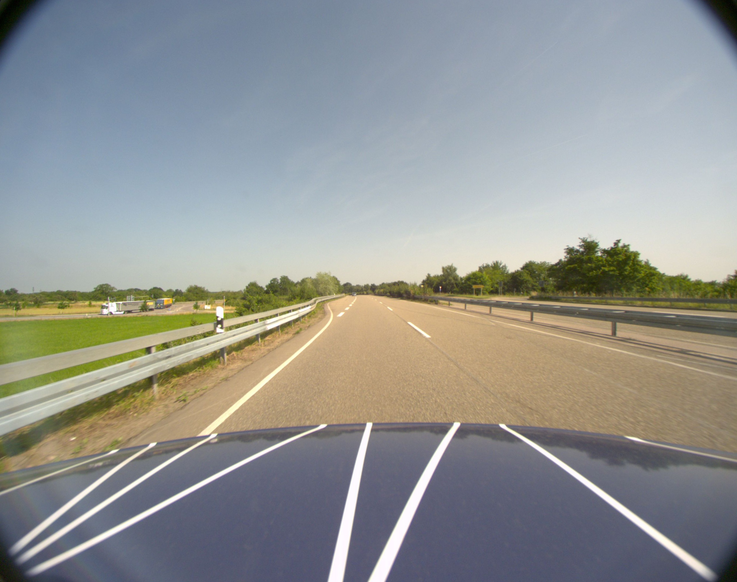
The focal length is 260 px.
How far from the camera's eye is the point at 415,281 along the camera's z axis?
42708 mm

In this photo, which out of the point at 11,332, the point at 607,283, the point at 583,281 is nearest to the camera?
the point at 607,283

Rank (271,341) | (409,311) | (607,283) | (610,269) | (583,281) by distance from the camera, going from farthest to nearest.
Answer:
(583,281), (607,283), (610,269), (409,311), (271,341)

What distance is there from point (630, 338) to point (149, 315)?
4069 inches

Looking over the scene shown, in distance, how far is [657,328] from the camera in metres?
6.43

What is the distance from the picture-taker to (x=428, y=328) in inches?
425

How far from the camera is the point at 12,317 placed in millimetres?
67657

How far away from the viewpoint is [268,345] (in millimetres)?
8780

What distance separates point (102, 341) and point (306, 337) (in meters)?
47.1

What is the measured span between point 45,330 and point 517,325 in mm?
78485

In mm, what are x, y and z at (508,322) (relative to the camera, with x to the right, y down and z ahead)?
(6470, 1342, 12083)

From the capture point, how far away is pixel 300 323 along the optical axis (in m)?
14.0

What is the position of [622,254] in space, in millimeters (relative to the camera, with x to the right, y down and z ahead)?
(29448, -4549, 30186)

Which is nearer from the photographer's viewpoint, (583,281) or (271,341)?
(271,341)

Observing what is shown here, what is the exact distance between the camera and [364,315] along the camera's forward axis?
17.3 metres

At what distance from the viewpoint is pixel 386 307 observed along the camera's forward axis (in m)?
24.9

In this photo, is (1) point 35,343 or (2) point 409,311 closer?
(2) point 409,311

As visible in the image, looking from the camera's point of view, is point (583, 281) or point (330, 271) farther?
point (330, 271)

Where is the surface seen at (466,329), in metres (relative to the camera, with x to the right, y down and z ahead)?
(3.79, 1.40, 10.20)

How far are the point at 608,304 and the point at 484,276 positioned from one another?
35087 millimetres

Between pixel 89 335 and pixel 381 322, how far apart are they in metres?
57.0

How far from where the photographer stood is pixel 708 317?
44.4 ft

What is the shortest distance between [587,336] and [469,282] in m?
51.8
